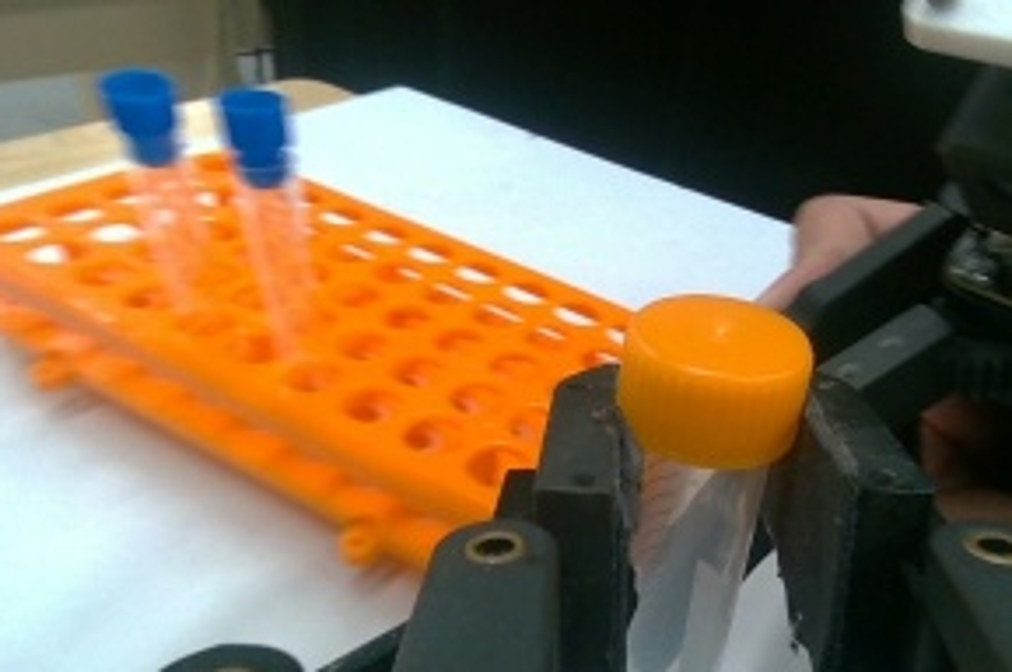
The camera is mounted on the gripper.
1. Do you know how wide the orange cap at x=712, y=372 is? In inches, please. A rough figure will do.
1 inch
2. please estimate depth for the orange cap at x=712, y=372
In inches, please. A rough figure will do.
3 inches
